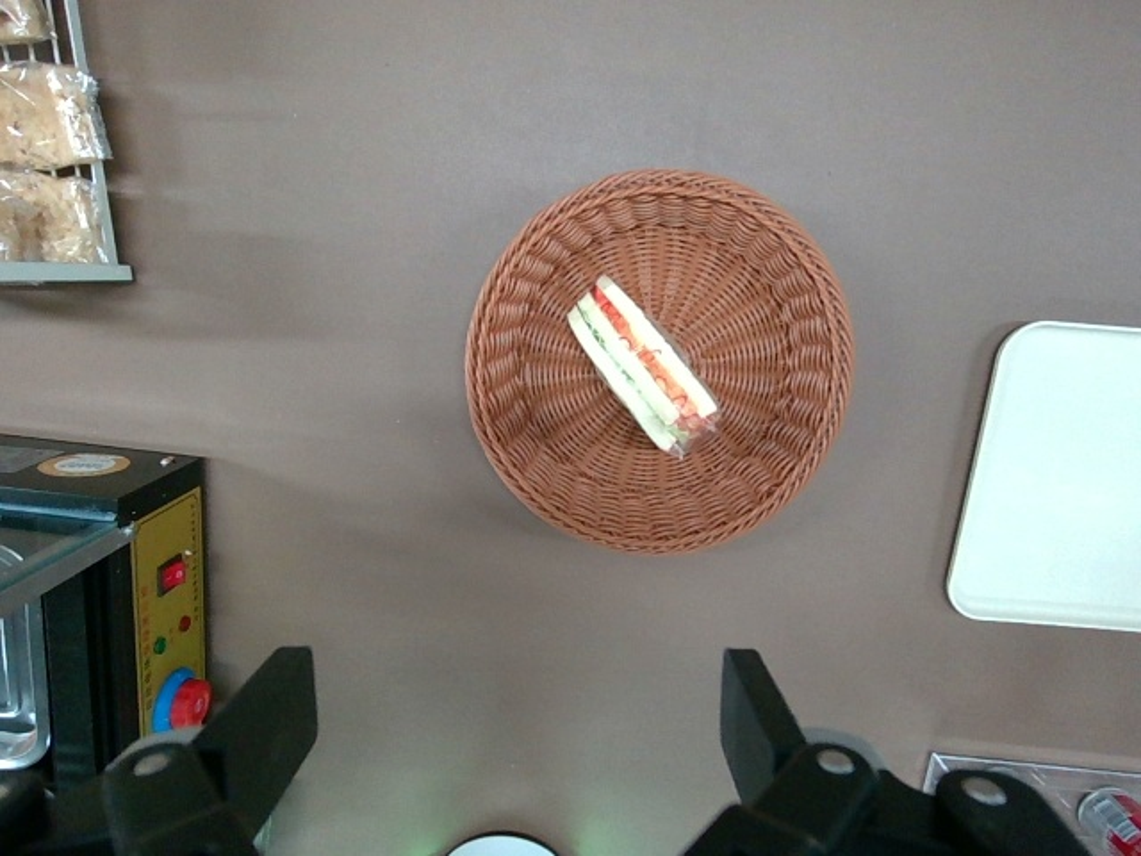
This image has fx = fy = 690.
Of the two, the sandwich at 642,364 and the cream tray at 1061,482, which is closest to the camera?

That's the sandwich.

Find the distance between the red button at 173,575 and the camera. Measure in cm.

56.5 centimeters from the camera.

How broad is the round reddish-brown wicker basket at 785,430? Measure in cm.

I'd estimate 28.8 centimeters.

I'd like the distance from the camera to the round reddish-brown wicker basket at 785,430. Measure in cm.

The camera is 55.8 centimeters from the round reddish-brown wicker basket at 785,430.

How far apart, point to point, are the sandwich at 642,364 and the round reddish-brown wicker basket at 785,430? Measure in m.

~0.149 meters

